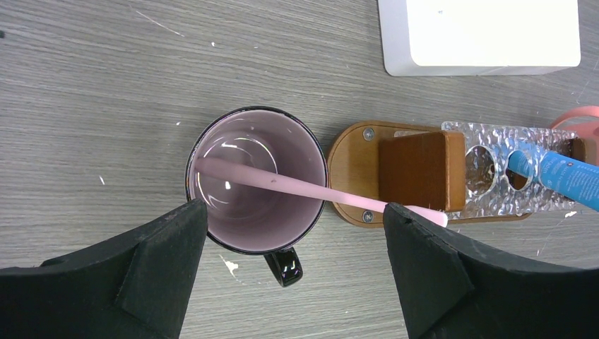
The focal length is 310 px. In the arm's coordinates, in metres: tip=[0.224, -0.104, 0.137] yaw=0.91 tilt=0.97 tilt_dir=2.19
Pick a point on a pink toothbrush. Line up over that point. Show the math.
Pink toothbrush: pixel (223, 169)
Going straight down, the gripper lands at: (242, 197)
Gap right in the image ≈ -0.020 m
Gap up in the image ≈ 0.021 m
Image right, in the arm's axes = (cos(yaw), sin(yaw)) = (cos(0.91), sin(0.91)) = (0.614, 0.790)
Image up, in the arm's axes = (-sin(yaw), cos(yaw)) = (-0.790, 0.614)
Move = gap right * image right + gap up * image up = -0.020 * (0.614, 0.790) + 0.021 * (-0.790, 0.614) = (-0.029, -0.003) m
New position = tip + move = (0.224, -0.104) + (-0.029, -0.003) = (0.195, -0.107) m
Length of the move = sqrt((-0.029)^2 + (-0.003)^2) = 0.029 m
Lined up before moving (within 0.02 m)? 0.029 >= 0.02, so no
